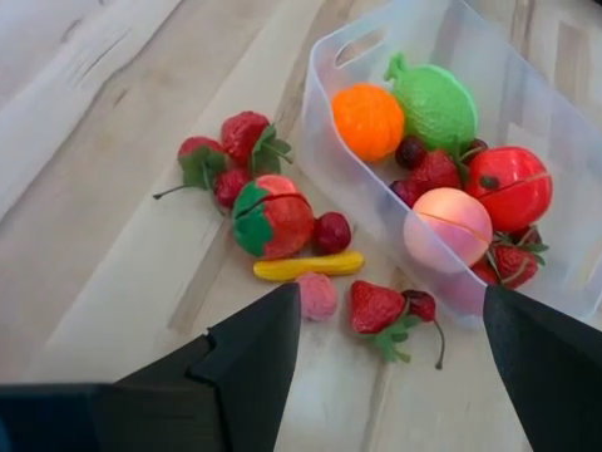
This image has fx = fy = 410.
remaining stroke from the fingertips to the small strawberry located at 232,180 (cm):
13.1
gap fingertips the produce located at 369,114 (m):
0.174
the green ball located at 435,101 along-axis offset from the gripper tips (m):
0.194
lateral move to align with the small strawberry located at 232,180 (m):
0.082 left
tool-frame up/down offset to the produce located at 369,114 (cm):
3.6 up
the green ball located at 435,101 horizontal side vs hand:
right
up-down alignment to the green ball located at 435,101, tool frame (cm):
4.4 up
